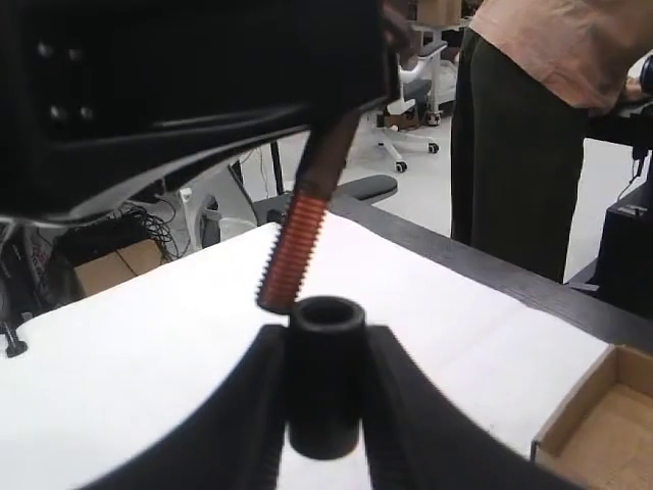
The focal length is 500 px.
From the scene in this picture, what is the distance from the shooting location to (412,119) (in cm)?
345.4

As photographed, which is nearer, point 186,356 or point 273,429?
point 273,429

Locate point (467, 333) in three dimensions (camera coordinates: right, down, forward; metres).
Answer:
(0.158, 0.124, 0.562)

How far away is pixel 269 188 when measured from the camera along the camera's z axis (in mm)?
2757

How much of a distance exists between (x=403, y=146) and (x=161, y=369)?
9.455 feet

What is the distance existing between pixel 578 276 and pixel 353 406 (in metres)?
1.815

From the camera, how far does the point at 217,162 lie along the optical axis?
12.7 centimetres

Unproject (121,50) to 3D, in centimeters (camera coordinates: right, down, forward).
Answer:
(-4.2, -3.5, 10.4)

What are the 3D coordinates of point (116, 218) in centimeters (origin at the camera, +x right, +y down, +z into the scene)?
(-92.5, -1.7, 221.3)

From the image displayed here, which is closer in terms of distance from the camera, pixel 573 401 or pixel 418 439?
pixel 418 439

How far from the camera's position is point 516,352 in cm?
52.8

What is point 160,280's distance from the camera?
70.5cm

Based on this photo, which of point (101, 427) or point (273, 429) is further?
point (101, 427)

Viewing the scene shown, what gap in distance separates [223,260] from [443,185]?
6.976 feet

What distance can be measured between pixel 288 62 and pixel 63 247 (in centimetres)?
218.8

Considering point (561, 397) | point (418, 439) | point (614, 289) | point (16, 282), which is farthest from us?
point (16, 282)

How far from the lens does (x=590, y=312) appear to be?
22.84 inches

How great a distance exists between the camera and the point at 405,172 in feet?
9.511

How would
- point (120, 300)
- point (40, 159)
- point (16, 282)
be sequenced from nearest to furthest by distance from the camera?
point (40, 159), point (120, 300), point (16, 282)

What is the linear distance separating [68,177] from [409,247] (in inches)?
26.18

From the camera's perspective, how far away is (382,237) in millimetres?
770

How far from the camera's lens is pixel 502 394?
48.2 centimetres

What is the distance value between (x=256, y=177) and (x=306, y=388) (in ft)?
9.366
